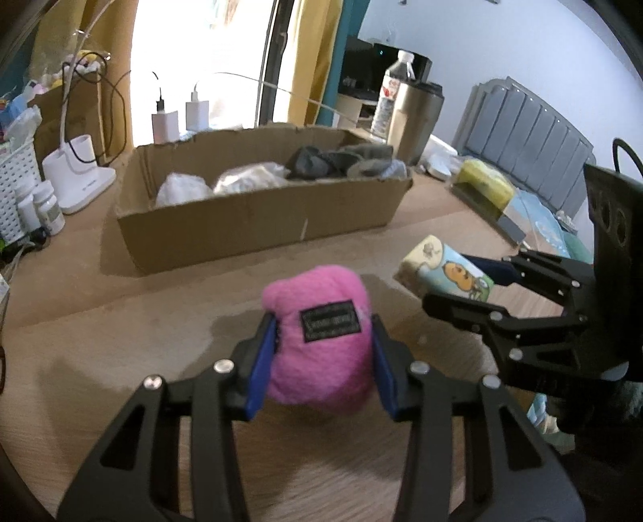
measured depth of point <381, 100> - 0.436 m.
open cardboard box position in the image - <257, 217>
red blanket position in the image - Not found.
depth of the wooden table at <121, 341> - 0.122 m.
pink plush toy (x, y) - <318, 337>
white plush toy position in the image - White plush toy not found.
